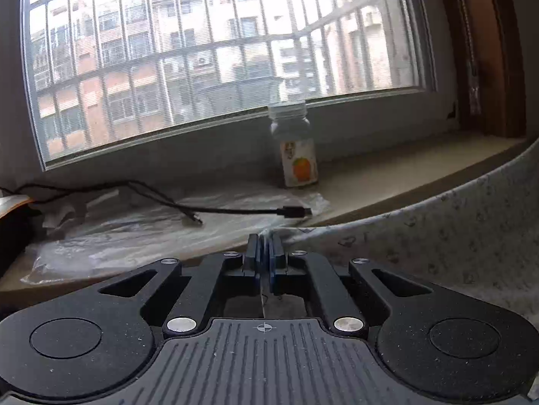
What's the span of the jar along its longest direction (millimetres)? 84
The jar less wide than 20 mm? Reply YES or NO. NO
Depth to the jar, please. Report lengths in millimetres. 281
